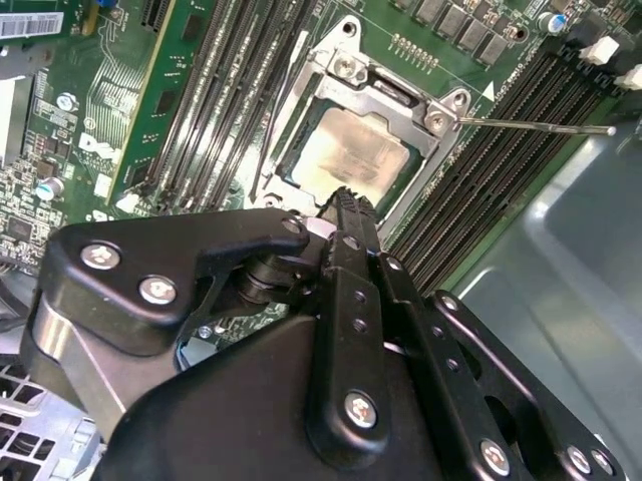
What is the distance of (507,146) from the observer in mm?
179

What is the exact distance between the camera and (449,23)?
15.3cm

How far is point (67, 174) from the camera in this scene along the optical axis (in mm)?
188

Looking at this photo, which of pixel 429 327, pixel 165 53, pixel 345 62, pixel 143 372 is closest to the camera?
pixel 143 372

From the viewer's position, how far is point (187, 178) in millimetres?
186

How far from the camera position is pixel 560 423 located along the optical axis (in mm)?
87

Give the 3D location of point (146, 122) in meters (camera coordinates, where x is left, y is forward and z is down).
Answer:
(0.065, 0.150, -0.044)

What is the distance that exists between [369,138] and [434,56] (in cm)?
4.2

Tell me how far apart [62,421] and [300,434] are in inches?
9.26

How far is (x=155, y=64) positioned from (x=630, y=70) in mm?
176

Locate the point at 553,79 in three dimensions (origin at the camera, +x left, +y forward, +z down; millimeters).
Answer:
(-97, 163, -66)

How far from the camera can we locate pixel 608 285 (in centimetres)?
14.7

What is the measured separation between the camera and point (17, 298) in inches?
9.01

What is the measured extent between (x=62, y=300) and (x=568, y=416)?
10.8cm

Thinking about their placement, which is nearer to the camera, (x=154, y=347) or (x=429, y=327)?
(x=154, y=347)

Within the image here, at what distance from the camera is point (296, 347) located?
0.253 feet

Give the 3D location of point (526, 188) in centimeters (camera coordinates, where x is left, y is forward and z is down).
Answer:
(-9.9, 18.9, -2.4)

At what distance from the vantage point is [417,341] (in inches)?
3.51

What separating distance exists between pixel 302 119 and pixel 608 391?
0.496 feet

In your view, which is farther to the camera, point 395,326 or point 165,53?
point 165,53

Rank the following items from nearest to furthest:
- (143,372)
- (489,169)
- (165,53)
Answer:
(143,372) → (165,53) → (489,169)

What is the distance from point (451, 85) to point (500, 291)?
0.100 meters

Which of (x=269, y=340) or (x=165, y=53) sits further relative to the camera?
(x=165, y=53)
